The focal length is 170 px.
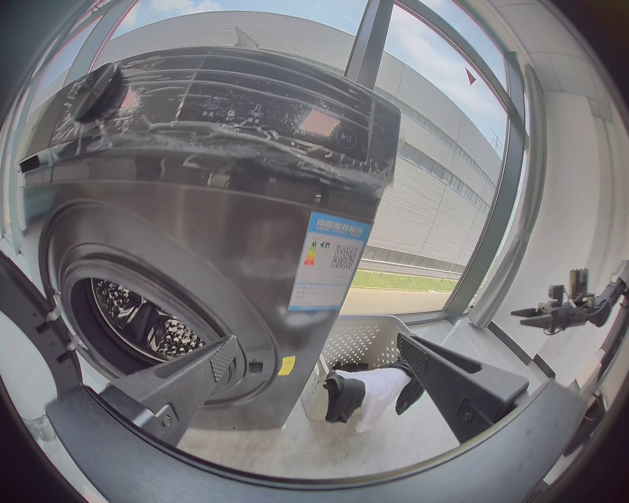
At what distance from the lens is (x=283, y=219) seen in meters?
0.149

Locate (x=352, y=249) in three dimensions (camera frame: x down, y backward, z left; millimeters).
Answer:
(-1, -184, -42)

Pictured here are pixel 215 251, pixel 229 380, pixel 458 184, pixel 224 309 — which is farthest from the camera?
pixel 458 184

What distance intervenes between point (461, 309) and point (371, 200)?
178.0 cm

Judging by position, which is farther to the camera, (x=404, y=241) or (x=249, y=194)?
(x=404, y=241)

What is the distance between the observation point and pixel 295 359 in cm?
24.3

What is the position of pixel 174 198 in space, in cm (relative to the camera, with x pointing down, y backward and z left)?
(-4.3, -11.5, 11.6)

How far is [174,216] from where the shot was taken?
0.121 meters

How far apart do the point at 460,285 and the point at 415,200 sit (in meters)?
1.132

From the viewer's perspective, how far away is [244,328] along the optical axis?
7.81 inches

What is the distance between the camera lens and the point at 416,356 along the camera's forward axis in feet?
0.233

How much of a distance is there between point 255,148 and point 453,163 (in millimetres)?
1197

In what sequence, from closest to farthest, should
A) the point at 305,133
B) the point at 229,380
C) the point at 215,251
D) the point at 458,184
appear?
1. the point at 305,133
2. the point at 215,251
3. the point at 229,380
4. the point at 458,184

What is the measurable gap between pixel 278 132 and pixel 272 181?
0.039 meters

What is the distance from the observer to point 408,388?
1.335 feet

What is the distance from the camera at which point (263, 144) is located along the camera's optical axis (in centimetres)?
11.3

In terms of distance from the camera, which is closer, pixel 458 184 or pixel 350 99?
pixel 350 99

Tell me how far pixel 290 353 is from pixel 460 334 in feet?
5.795

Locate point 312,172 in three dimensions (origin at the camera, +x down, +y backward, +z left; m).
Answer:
(-0.064, -0.132, 0.002)

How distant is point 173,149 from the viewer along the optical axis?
9.5cm

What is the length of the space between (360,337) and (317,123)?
743 millimetres

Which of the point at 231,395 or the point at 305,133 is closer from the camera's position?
the point at 305,133

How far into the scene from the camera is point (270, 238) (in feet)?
0.504
